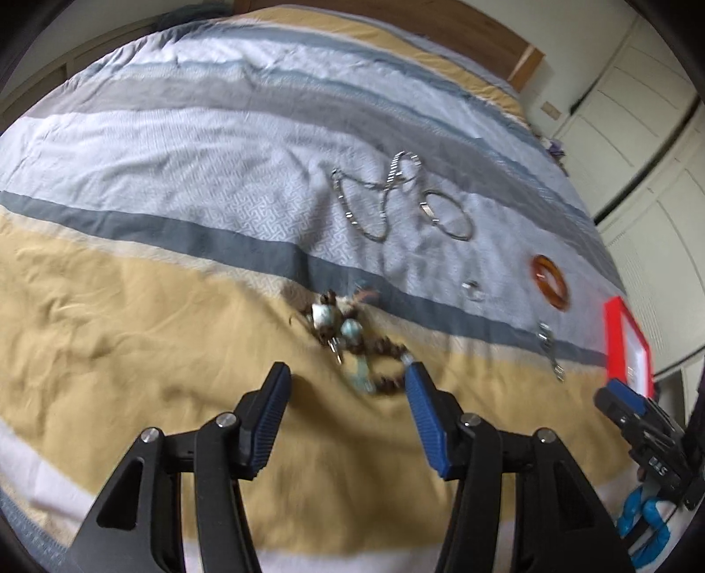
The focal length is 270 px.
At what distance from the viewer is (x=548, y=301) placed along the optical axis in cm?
25.3

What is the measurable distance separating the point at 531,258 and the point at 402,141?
222 millimetres

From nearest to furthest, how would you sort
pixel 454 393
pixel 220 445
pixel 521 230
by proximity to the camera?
pixel 220 445 < pixel 454 393 < pixel 521 230

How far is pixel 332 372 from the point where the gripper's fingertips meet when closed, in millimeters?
15

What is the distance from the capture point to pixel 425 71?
71.4cm

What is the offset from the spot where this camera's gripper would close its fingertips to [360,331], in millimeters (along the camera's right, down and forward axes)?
(7, -14, 27)

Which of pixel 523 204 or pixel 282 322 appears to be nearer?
pixel 282 322

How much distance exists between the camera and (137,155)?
0.175 meters

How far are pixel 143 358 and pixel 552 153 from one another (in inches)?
81.63

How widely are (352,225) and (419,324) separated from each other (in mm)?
90

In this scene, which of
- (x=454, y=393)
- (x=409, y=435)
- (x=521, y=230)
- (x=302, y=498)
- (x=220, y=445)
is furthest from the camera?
(x=521, y=230)

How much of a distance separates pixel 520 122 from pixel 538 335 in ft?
4.003

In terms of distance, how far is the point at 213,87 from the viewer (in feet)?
0.894

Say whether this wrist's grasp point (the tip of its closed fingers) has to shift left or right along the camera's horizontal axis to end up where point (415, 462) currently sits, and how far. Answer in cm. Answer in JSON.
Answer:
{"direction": "right", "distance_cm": 3.8}

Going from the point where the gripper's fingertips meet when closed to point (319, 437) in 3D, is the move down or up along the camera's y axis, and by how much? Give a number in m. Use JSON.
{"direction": "down", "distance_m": 0.037}

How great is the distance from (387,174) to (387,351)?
0.186m

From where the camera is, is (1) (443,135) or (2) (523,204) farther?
(1) (443,135)

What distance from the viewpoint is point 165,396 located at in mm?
110

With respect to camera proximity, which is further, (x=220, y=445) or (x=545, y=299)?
(x=545, y=299)

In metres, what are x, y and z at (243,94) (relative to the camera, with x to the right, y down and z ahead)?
(-0.144, -0.277, 0.274)

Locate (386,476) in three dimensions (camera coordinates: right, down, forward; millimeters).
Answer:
(20, 98, 123)

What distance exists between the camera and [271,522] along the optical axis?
98mm

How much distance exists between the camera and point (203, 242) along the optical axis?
0.526ft

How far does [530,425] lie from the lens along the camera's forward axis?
0.175m

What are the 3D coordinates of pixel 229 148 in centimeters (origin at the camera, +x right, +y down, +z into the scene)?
(-11.1, -13.7, 20.7)

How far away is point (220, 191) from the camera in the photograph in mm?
181

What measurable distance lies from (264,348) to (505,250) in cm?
26.8
